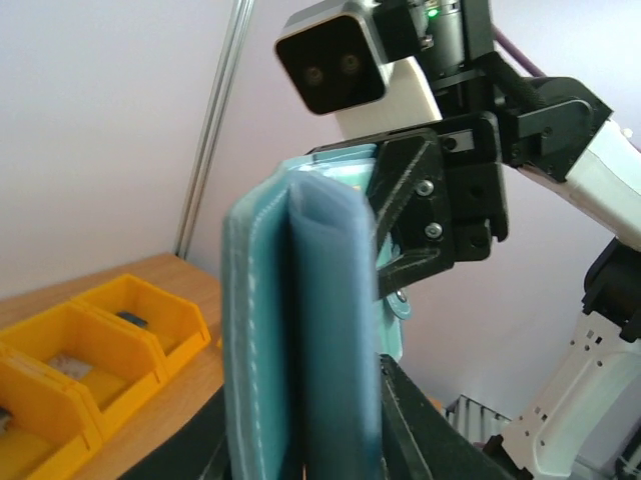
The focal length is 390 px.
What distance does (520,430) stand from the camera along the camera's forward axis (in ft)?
1.480

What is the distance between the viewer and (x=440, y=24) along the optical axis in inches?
8.80

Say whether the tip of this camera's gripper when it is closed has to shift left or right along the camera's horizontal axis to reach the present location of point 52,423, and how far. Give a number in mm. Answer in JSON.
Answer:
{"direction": "left", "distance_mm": 291}

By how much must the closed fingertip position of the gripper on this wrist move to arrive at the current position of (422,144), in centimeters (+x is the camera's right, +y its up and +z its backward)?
(4.4, 7.3, -7.0)

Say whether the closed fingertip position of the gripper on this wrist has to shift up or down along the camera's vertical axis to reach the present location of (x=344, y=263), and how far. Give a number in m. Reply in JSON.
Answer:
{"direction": "up", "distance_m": 0.030}

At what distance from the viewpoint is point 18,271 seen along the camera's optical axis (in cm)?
62.7

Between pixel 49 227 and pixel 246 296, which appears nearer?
pixel 246 296

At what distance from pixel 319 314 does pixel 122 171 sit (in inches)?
30.24

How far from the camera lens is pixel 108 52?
1.985 feet

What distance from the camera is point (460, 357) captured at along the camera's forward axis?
78.0 centimetres

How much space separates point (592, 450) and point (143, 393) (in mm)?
776

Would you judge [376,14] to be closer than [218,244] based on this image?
Yes

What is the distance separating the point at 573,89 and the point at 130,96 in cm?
66.2

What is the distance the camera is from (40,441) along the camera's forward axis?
43.2 cm

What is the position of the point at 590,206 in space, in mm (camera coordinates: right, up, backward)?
(221, 25, -314)

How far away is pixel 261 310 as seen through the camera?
62 millimetres

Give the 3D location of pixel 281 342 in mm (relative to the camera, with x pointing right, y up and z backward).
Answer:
(-6, -18, -69)

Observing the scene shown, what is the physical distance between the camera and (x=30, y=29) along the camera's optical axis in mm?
501

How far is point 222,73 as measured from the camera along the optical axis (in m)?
0.836

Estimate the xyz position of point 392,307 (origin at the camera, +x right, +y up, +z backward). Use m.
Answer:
(0.034, -0.032, -0.176)

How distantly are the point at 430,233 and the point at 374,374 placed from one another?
122 mm

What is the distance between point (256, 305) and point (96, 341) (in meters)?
0.584

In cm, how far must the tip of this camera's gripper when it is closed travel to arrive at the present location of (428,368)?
78.5

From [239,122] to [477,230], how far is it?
0.764m

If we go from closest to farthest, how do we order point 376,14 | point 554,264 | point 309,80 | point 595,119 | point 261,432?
point 261,432 → point 376,14 → point 309,80 → point 595,119 → point 554,264

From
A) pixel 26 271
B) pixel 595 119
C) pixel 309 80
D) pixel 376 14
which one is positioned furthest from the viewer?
pixel 26 271
